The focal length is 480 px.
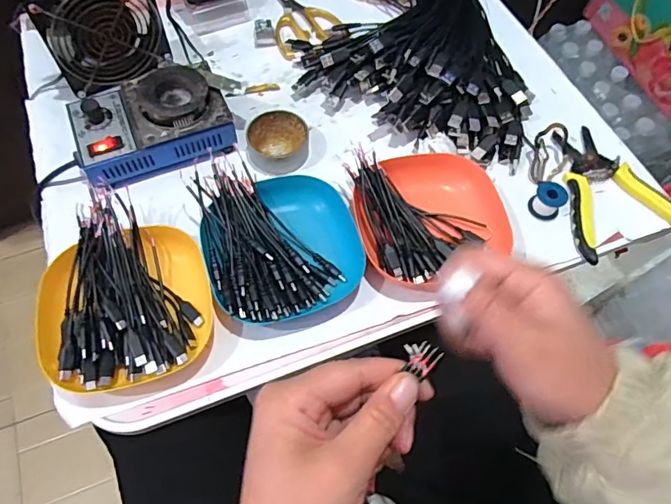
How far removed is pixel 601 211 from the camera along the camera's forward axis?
49.0cm

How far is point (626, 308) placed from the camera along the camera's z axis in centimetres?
60.6

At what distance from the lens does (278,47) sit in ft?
1.925

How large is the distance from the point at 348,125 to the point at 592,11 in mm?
825

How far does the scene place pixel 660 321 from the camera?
0.564 m

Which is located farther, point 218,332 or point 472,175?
point 472,175

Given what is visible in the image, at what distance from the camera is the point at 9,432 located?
0.839 metres

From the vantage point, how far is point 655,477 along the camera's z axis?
23.4cm

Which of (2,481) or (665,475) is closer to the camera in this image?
(665,475)

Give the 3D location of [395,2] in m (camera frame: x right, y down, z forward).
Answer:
(0.077, -0.323, 0.628)

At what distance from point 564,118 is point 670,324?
0.852ft

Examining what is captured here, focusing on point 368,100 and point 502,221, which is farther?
point 368,100

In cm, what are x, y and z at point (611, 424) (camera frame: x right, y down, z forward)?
(13.6, 8.5, 24.3)

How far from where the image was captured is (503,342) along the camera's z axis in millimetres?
252

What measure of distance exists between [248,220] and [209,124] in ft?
0.371

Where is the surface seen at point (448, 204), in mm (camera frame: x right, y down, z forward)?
(111, -47, 480)

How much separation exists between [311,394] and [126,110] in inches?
15.07

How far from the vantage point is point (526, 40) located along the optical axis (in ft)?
1.998

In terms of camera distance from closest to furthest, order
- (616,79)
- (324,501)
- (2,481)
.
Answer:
1. (324,501)
2. (2,481)
3. (616,79)

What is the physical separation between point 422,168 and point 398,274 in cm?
12.2

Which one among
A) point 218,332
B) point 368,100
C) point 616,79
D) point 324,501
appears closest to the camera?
point 324,501

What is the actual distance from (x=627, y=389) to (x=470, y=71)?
14.73 inches

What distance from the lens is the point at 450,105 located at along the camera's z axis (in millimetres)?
505
